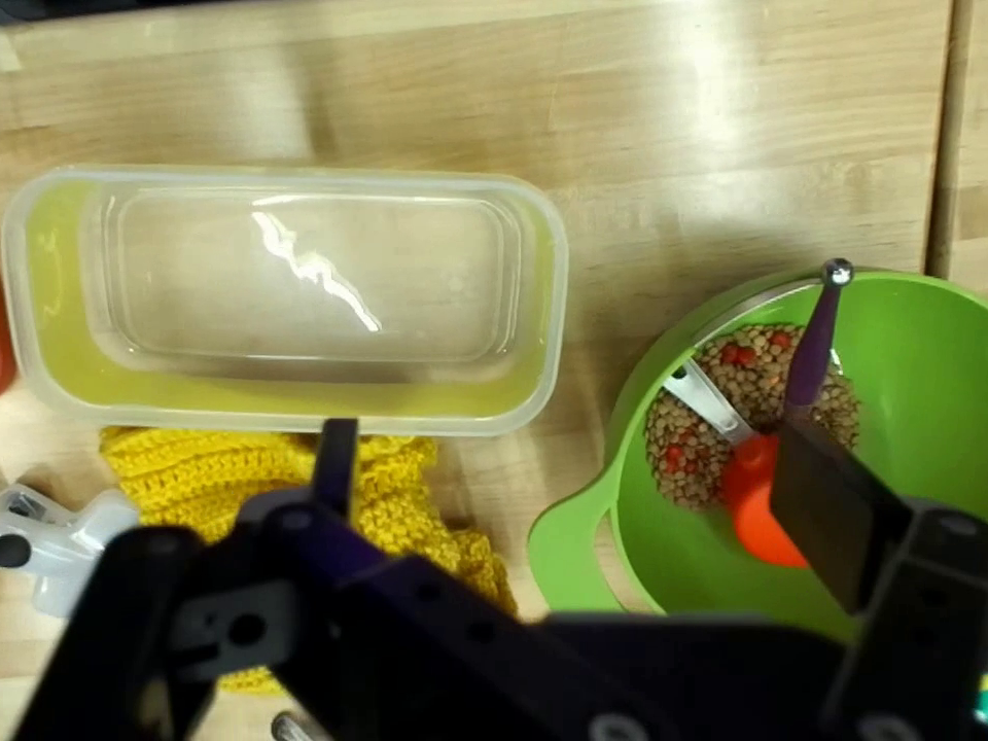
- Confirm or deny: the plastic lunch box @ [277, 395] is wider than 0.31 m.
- No.
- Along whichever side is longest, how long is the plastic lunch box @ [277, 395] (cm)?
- 24.4 cm.
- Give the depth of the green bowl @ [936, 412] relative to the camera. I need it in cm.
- 37.0 cm.
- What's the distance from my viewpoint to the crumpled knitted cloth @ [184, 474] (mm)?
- 397 mm.
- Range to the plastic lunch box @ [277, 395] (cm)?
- 38.1 cm.
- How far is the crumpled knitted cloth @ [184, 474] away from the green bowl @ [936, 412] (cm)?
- 37.9 cm.
